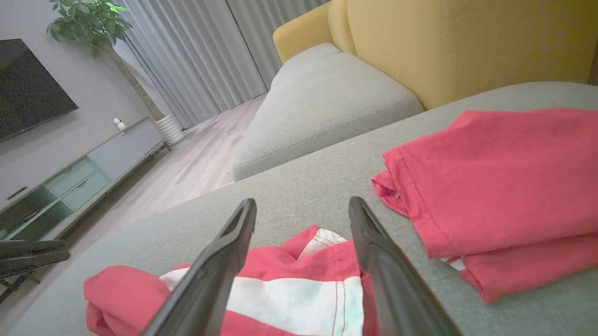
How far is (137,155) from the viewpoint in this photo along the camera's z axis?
2504mm

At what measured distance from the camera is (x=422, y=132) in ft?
1.092

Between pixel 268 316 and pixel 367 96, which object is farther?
pixel 367 96

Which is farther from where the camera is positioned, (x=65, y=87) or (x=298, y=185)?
(x=65, y=87)

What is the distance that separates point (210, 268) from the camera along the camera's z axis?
0.072 meters

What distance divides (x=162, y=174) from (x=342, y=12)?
208.1 centimetres

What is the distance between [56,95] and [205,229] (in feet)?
9.825

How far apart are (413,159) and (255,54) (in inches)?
149.56

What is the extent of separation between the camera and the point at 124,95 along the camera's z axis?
9.951 feet

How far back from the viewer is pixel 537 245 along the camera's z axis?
146 millimetres

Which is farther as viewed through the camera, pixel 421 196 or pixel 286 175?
pixel 286 175

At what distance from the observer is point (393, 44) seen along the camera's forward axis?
689 mm

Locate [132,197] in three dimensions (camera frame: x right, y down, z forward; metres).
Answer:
(-1.505, 0.096, 2.057)

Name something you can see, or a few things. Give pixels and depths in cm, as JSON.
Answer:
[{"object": "white-striped hem", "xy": [299, 299], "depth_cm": 16.2}]

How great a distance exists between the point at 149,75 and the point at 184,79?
552mm

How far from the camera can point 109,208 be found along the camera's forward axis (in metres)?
2.127

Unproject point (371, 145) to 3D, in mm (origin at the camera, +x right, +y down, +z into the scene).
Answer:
(113, -64, 359)

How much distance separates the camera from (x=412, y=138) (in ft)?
1.077
